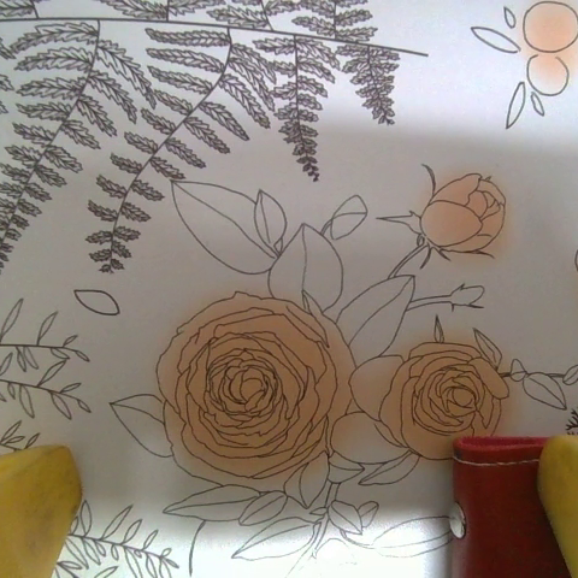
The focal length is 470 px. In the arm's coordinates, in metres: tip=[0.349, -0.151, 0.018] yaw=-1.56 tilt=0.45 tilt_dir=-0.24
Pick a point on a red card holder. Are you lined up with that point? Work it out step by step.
Red card holder: at (500, 523)
Going straight down, the gripper lands at: (302, 452)
Gap right in the picture ~ 0.038 m
Gap up in the picture ~ -0.013 m
Picture right, in the arm's axes = (cos(yaw), sin(yaw)) = (cos(-1.56), sin(-1.56)) = (0.011, -1.000)
Picture up, in the arm's axes = (-sin(yaw), cos(yaw)) = (1.000, 0.011)
Move = gap right * picture right + gap up * picture up = 0.038 * (0.011, -1.000) + (-0.013) * (1.000, 0.011) = (-0.013, -0.038) m
Target = tip + move = (0.349, -0.151) + (-0.013, -0.038) = (0.336, -0.189) m
Distance to move = sqrt((-0.013)**2 + (-0.038)**2) = 0.040 m
Lined up (within 0.02 m)? 0.040 >= 0.02, so no
